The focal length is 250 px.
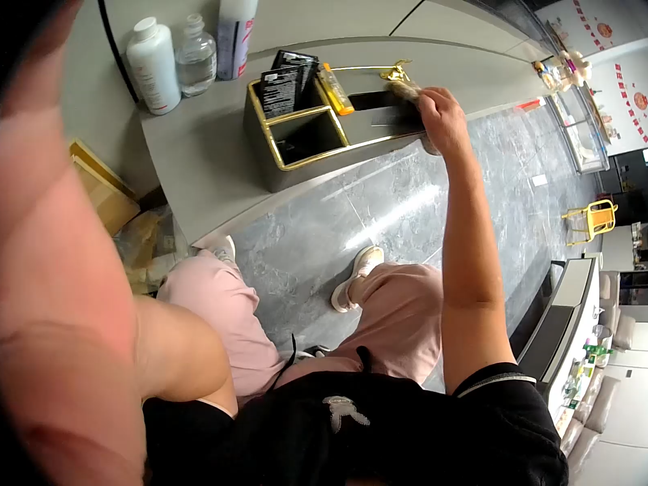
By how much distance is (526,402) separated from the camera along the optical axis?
15.2cm

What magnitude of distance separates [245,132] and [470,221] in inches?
14.58

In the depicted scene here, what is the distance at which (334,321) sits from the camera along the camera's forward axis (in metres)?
0.828

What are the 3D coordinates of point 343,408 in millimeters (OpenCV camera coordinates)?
(16, 182, 231)

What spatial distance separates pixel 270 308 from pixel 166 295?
0.526 metres

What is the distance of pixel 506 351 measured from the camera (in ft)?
0.685

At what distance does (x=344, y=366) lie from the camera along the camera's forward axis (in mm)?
407

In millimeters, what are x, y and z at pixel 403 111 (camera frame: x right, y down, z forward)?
(130, -230, 372)

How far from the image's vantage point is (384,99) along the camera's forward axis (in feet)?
1.255

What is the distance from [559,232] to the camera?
5.804 ft

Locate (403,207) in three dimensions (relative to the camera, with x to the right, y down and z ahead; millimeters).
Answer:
(322, -148, 973)

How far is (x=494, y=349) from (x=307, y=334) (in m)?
0.639

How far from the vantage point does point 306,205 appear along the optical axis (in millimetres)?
837

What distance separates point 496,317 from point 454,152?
0.223 m

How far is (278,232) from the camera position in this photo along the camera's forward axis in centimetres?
79.6

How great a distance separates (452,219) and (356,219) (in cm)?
59.6

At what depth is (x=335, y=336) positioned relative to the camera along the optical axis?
82.6 cm

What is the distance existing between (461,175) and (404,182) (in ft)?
2.409
